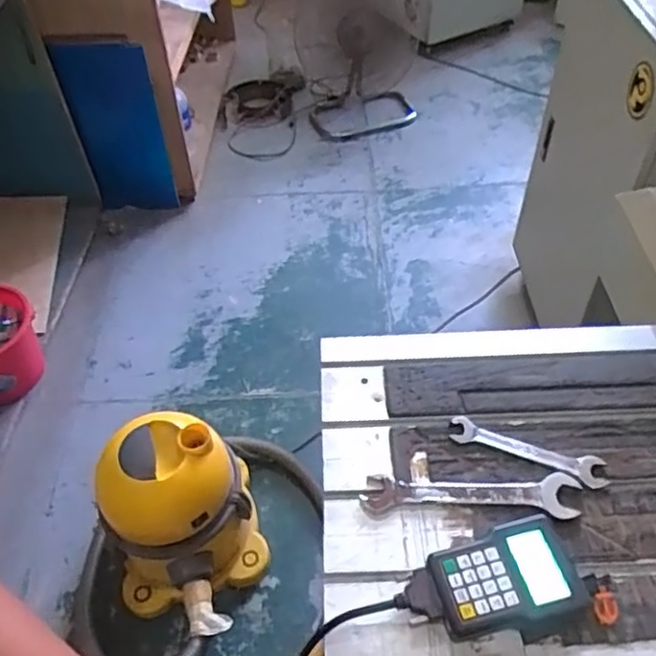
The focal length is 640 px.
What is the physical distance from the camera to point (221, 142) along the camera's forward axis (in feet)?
8.61

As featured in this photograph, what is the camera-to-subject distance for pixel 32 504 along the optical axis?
1601 millimetres

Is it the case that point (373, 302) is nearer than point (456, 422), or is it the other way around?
point (456, 422)

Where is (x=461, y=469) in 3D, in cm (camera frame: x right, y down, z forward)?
(16.6, 17.6, 79.3)

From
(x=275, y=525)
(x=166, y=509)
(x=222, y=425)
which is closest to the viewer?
(x=166, y=509)

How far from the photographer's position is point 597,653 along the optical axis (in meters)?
0.65

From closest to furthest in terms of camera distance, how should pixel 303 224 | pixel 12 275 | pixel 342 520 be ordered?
1. pixel 342 520
2. pixel 12 275
3. pixel 303 224

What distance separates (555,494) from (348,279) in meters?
1.44

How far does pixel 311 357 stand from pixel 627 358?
44.47 inches

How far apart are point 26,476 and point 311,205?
4.314 ft

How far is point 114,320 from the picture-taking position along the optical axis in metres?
2.01

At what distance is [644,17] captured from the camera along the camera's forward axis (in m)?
1.17

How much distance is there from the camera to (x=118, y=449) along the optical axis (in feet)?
4.22

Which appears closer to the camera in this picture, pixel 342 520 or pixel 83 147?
pixel 342 520

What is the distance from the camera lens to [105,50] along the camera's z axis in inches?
78.40

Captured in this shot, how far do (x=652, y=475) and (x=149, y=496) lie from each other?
0.88 metres

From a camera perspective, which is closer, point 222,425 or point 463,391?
point 463,391

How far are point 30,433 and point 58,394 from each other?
133mm

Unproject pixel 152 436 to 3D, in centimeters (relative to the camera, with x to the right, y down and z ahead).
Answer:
(-34.7, 21.6, 126.2)

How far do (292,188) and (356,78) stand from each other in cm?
67.6

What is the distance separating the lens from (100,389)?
184.8 centimetres

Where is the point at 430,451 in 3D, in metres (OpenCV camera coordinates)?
(0.130, 0.157, 0.813)

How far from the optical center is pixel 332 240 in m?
2.27
